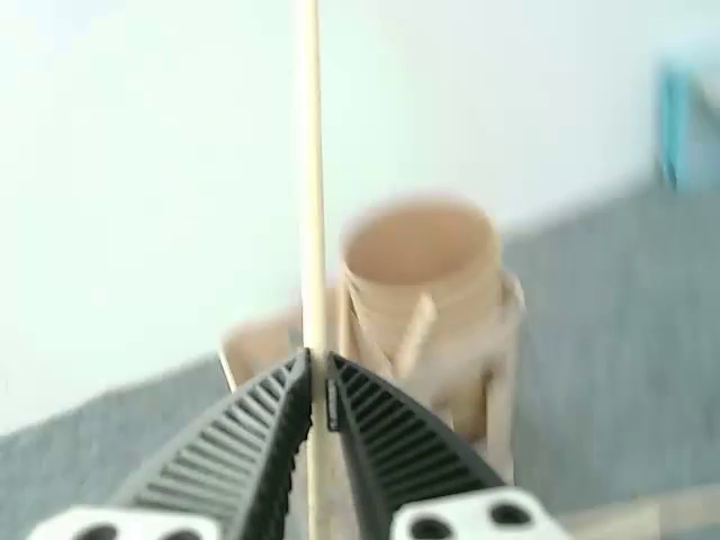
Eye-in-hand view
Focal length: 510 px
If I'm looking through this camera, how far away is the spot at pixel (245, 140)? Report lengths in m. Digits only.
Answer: 0.421
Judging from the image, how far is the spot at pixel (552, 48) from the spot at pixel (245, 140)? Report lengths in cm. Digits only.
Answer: 29.2
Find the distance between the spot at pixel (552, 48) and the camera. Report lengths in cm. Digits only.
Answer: 46.8
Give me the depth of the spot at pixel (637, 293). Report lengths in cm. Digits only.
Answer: 37.6
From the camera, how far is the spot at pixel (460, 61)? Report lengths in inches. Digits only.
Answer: 17.5
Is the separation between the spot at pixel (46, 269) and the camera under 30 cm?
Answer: No.
